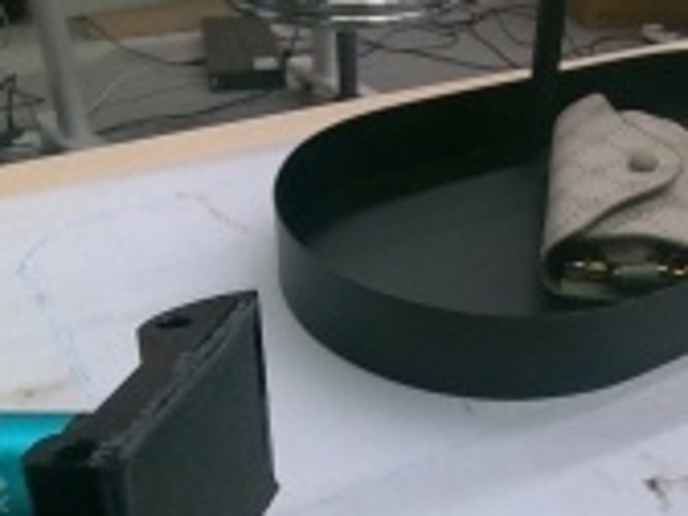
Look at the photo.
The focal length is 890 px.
The surface at (x=112, y=38) is more remote from the camera than the surface at (x=395, y=427) by 218 cm.
The camera's distance to the surface at (x=79, y=165) comes out to 40 cm.
The distance from the surface at (x=79, y=165) to the surface at (x=395, y=427) is 21 cm.
The surface at (x=583, y=235) and the surface at (x=112, y=38) are 230 cm apart.
From the lens, the surface at (x=583, y=235) is about 29 cm away.
The camera's distance to the surface at (x=276, y=47) comes out to 231 cm.
When the surface at (x=317, y=67) and the surface at (x=591, y=34) are compared by camera distance, the farther is the surface at (x=591, y=34).
The Euclidean distance from the surface at (x=591, y=34) to the surface at (x=317, y=67) measures 94 cm.
